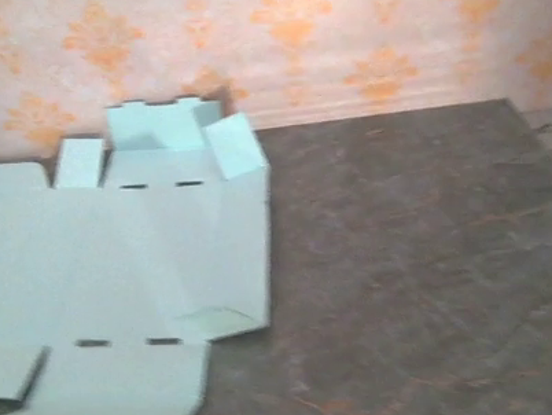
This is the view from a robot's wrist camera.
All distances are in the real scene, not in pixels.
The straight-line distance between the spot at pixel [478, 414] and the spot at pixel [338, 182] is 198 millimeters.
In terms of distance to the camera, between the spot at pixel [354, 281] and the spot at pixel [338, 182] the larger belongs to the spot at pixel [338, 182].
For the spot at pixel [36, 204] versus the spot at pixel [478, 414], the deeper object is the spot at pixel [36, 204].
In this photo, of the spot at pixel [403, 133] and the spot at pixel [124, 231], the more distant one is the spot at pixel [403, 133].
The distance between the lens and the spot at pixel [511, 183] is 406 millimeters.
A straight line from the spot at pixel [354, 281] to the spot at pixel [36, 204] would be 258 millimeters long.
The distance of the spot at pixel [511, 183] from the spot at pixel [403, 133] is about 96 millimeters.
